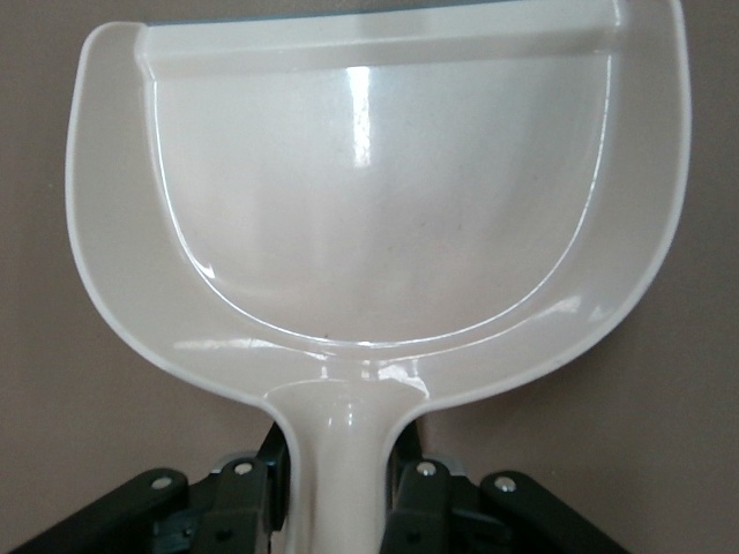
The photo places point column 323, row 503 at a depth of 13cm.
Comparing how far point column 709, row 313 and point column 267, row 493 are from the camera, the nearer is point column 267, row 493.
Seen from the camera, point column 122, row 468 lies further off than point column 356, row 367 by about 4cm.
